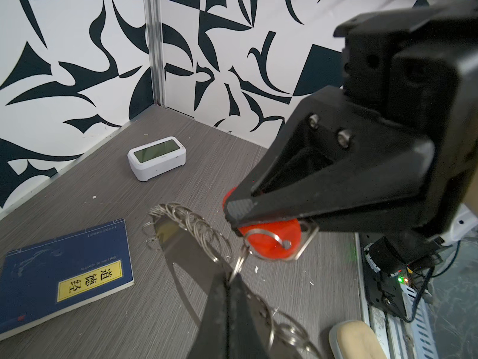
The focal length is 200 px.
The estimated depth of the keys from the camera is 88 millimetres.
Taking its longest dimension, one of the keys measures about 29 millimetres.
